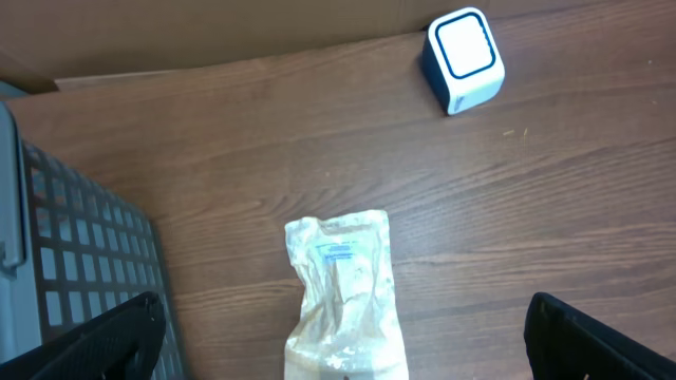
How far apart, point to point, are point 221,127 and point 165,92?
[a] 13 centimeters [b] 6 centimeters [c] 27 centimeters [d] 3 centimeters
[a]
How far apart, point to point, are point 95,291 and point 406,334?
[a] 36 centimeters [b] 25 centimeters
[a]
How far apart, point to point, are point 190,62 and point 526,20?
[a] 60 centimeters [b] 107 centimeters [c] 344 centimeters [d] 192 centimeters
[a]
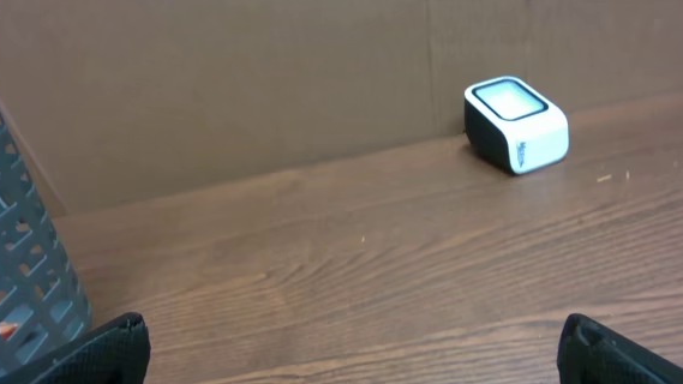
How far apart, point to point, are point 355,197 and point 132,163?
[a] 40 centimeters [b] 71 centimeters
[a]
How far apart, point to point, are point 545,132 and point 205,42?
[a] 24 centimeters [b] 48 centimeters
[b]
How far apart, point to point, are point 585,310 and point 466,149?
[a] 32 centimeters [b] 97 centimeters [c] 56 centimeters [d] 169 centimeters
[a]
